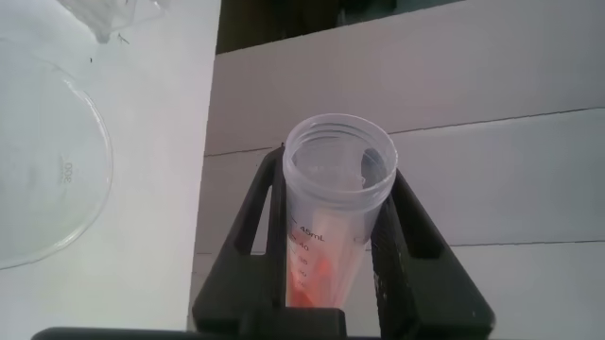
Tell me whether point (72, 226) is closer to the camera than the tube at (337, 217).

No

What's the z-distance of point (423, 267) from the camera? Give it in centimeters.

8 centimeters

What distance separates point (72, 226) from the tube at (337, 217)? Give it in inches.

9 inches

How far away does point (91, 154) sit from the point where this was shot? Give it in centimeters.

24 centimeters

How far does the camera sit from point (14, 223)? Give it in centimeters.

19 centimeters

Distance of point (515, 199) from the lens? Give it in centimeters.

94 centimeters

